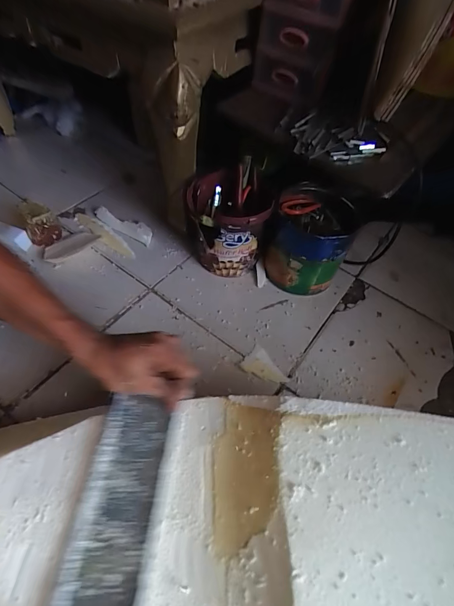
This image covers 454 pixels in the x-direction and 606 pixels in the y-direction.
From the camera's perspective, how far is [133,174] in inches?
33.30

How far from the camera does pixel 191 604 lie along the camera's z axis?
302mm

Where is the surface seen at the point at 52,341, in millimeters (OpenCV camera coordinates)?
(-194, 43, 371)

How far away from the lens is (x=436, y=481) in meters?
0.330

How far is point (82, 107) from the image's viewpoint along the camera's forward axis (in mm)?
840

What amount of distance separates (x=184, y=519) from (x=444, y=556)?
240 millimetres

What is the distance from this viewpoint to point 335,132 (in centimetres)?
53.8

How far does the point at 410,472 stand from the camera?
337 mm

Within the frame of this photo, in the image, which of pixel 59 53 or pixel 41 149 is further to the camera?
pixel 41 149

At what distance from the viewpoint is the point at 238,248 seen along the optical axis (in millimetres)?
597

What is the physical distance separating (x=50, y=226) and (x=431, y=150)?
0.712 m

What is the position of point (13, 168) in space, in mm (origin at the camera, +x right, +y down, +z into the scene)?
(-505, -318, 789)

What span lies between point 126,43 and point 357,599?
667 mm

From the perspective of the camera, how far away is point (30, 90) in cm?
85.0

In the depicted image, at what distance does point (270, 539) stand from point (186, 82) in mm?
536

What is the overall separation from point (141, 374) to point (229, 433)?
0.123 m

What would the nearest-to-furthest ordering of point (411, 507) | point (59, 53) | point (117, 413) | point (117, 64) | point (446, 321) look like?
point (411, 507) < point (117, 413) < point (117, 64) < point (59, 53) < point (446, 321)

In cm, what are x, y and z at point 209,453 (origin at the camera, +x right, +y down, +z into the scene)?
(-2.0, 17.0, 37.6)

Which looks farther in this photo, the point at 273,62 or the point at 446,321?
the point at 446,321

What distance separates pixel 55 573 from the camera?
308mm

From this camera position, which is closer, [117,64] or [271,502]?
[271,502]

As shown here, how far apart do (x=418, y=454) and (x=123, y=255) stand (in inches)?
22.52

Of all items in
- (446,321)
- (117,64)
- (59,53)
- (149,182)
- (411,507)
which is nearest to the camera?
(411,507)
